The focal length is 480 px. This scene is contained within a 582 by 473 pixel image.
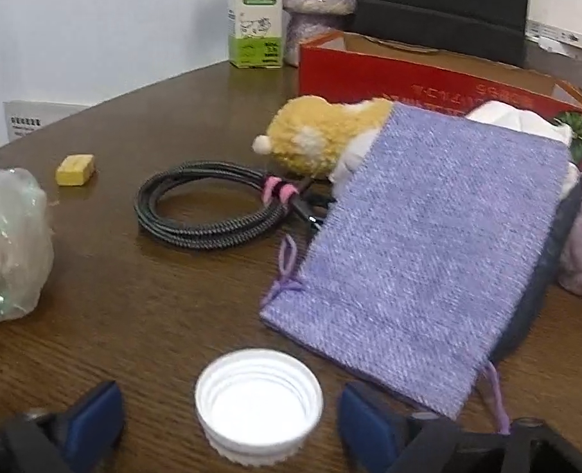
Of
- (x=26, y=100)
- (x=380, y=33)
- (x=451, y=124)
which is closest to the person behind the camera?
(x=451, y=124)

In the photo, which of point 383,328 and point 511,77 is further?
point 511,77

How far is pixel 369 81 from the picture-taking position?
1.502 ft

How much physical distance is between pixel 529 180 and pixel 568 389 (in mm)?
94

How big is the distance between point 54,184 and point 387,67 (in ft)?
1.06

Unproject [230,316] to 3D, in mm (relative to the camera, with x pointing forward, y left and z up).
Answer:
(206, 26, -35)

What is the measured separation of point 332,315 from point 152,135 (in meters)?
0.29

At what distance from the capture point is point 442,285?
7.22 inches

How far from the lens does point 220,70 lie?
68.9 centimetres

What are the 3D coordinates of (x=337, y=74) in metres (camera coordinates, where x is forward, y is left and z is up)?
(0.463, -0.050, 0.163)

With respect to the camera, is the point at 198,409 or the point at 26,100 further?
the point at 26,100

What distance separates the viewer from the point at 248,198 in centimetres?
30.5

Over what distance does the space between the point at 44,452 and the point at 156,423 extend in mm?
89

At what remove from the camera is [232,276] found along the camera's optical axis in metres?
0.23

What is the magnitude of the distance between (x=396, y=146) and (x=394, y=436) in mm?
163

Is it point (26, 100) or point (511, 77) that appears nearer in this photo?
point (511, 77)

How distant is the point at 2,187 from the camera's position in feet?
0.59

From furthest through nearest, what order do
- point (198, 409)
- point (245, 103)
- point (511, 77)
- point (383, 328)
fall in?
point (511, 77) > point (245, 103) > point (383, 328) > point (198, 409)

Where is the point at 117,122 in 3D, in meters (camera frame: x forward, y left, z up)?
(0.445, 0.169, 0.116)

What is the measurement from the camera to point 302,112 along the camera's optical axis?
1.050 ft

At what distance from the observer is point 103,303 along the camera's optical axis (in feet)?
0.67

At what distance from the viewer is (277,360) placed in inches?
6.40

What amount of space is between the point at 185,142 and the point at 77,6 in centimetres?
82.3
